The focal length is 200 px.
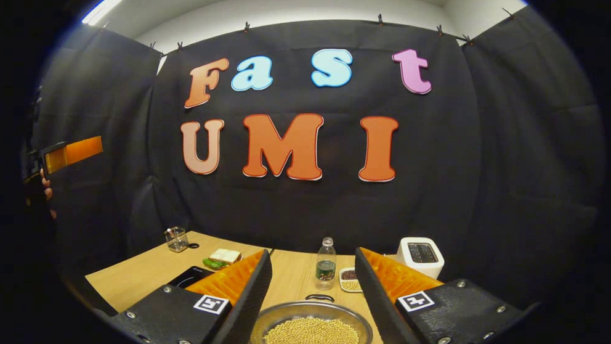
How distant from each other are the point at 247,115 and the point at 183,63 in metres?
0.801

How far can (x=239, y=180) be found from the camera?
923 mm

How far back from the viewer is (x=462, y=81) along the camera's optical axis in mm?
719

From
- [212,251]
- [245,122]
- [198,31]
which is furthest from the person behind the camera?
[198,31]

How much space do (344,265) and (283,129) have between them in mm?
716

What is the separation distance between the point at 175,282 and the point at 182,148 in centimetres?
83.4

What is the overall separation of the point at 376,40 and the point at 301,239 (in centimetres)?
122.7

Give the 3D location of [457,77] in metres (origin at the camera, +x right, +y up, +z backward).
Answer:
(0.829, 0.575, -0.726)

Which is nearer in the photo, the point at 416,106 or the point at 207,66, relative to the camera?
the point at 416,106

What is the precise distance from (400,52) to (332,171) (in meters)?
0.816

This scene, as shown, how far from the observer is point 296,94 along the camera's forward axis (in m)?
0.860

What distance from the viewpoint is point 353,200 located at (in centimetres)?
84.4

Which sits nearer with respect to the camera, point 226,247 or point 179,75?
point 226,247

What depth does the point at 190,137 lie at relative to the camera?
37.72 inches

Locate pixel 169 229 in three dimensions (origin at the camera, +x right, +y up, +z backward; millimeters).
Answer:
(-610, -299, -706)

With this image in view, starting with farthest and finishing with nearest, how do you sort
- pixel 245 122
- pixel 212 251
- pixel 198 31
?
1. pixel 198 31
2. pixel 245 122
3. pixel 212 251

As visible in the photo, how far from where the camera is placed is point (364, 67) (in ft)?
2.661

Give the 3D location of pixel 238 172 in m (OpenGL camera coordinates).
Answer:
(-0.322, -0.003, -0.919)

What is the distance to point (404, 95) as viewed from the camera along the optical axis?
30.96 inches

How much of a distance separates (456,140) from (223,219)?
1.262 m

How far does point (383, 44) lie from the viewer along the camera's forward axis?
0.792 m

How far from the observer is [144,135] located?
3.258 feet
